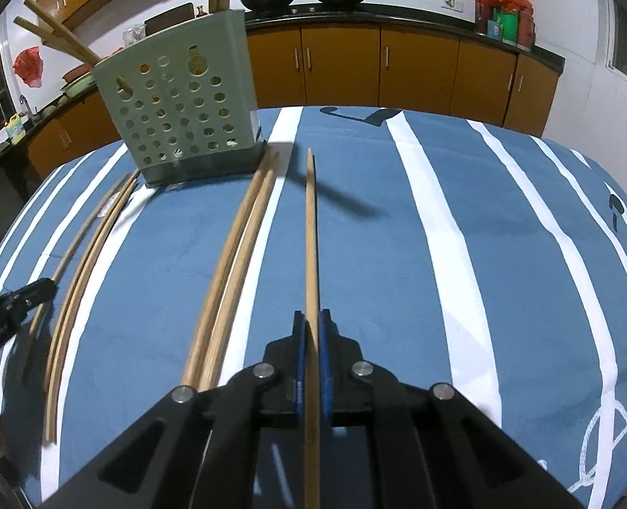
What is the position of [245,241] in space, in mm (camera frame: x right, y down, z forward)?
(-45, -8, 168)

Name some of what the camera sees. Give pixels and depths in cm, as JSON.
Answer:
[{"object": "holder", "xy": [180, 117], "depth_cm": 17.3}]

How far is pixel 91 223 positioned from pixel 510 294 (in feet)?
1.222

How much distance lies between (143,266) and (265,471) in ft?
0.511

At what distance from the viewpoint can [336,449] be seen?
0.303 feet

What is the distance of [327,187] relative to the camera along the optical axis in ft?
0.658

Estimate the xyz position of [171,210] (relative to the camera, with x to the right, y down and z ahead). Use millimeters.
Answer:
(-120, -38, 198)

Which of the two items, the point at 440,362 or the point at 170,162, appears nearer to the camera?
the point at 440,362

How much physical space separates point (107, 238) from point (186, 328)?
0.141 metres

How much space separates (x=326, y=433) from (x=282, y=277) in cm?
8.9

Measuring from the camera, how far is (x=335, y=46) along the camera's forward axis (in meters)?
0.962

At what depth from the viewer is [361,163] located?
0.724 ft

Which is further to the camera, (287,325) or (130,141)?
(130,141)

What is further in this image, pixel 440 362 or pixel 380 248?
pixel 380 248

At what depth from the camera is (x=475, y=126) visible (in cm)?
28.5

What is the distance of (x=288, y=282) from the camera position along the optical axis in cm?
14.9

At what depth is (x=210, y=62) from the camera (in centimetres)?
13.9

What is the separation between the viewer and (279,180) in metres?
0.211
